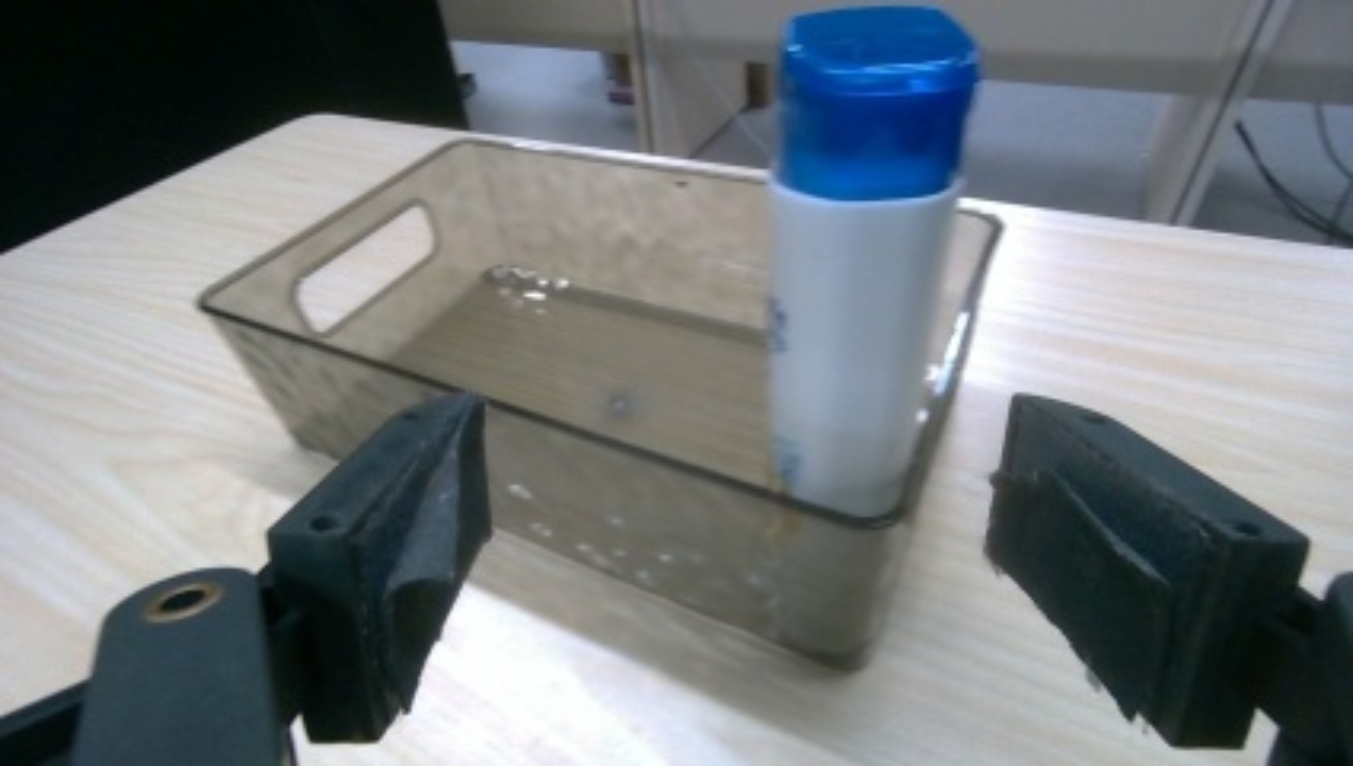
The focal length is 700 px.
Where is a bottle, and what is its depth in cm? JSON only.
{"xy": [882, 75], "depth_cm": 10.4}
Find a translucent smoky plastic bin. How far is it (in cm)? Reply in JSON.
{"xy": [537, 279], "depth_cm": 38.3}
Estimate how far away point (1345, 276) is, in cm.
32.9
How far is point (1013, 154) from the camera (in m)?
1.76
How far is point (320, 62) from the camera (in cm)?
121.3
